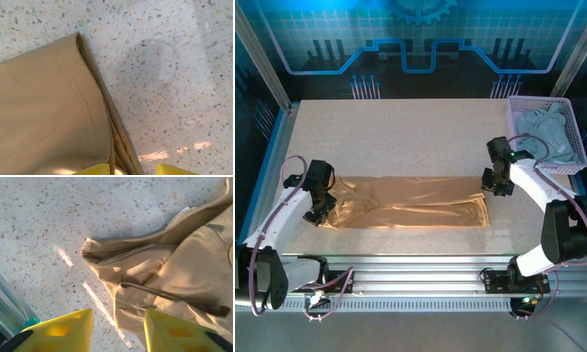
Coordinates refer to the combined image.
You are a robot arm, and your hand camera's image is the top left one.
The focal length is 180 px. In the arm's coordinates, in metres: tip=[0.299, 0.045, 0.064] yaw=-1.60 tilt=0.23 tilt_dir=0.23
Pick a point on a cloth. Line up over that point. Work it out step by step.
Cloth: at (40, 119)
Where the gripper would land: (136, 132)
Error right in the image ≈ -0.080 m
Error up in the image ≈ 0.012 m
Image right, in the arm's axes = (cos(yaw), sin(yaw)) = (cos(-1.60), sin(-1.60)) = (-0.029, -1.000)
Image up, in the arm's axes = (-sin(yaw), cos(yaw)) = (1.000, -0.029)
Move = error right · image right + error up · image up = -0.080 · (-0.029, -1.000) + 0.012 · (1.000, -0.029) = (0.014, 0.080) m
New position = tip + move = (0.299, 0.045) + (0.014, 0.080) = (0.313, 0.125) m
Distance to move = √(0.014² + 0.080²) = 0.081 m
Lined up before moving (within 0.02 m)? 0.081 ≥ 0.02, so no
